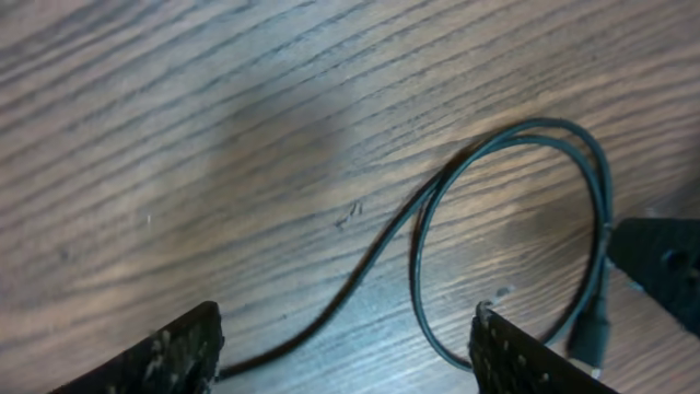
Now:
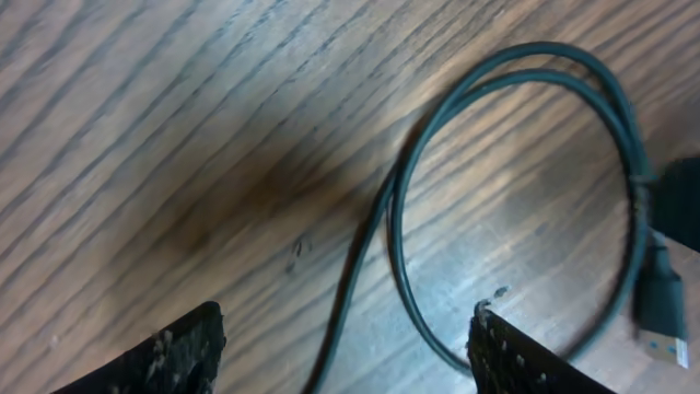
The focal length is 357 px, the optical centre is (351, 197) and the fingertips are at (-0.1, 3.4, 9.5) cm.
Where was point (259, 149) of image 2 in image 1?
[352, 128]
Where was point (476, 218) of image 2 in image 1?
[481, 231]
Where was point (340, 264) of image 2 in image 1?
[376, 232]
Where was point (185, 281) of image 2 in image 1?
[261, 206]
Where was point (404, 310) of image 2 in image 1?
[408, 284]
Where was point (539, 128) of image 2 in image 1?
[546, 181]
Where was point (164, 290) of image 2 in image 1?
[244, 208]
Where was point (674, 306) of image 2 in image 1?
[598, 345]
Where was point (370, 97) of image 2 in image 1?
[440, 119]
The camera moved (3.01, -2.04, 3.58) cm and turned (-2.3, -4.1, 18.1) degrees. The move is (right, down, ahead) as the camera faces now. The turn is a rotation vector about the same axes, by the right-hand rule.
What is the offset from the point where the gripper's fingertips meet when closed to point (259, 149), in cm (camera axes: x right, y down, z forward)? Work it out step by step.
In image 1: (352, 128)
Lens distortion: small
With the camera's turn undone = (352, 128) rotated by (2.3, 4.1, -18.1) degrees = (353, 112)
Shift in x = 353 - 259 = 94 px
Pixels from centre = 353 - 351 = 2 px
Depth = (focal length · move right - pixels from centre · move ahead) / shift = (357 · 3.01 - 2 · 3.58) / 94 = (1074.57 - 7.16) / 94 = 1067.41 / 94 = 11.4 cm
Right of the camera = (x - centre x) · depth / focal length = (259 - 351) · 11.4 / 357 = -2.9 cm
Down from the camera = (y - centre y) · depth / focal length = (149 - 197) · 11.4 / 357 = -1.5 cm
From the fingertips = (right, down, depth) - fingertips = (-2.9, -1.5, 11.4) - (-0.1, 3.4, 9.5) = (-2.8, -4.9, 1.9) cm
If I closed now, would that point be between the fingertips? no
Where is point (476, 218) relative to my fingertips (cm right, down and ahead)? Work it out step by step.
In image 1: (481, 231)
Lens distortion: small
With the camera's turn undone = (481, 231) rotated by (2.3, 4.1, -18.1) degrees = (512, 170)
Shift in y = 170 - 218 = -48 px
Pixels from centre = 170 - 197 = -27 px
Depth = (focal length · move down - pixels from centre · move ahead) / shift = (357 · (-2.04) - (-27) · 3.58) / (-48) = (-728.28 - (-96.66)) / (-48) = -631.62 / (-48) = 13.2 cm
Right of the camera = (x - centre x) · depth / focal length = (476 - 351) · 13.2 / 357 = 4.6 cm
Down from the camera = (y - centre y) · depth / focal length = (218 - 197) · 13.2 / 357 = 0.8 cm
From the fingertips = (right, down, depth) - fingertips = (4.6, 0.8, 13.2) - (-0.1, 3.4, 9.5) = (4.7, -2.6, 3.7) cm
If I closed now, would that point be between the fingertips? no
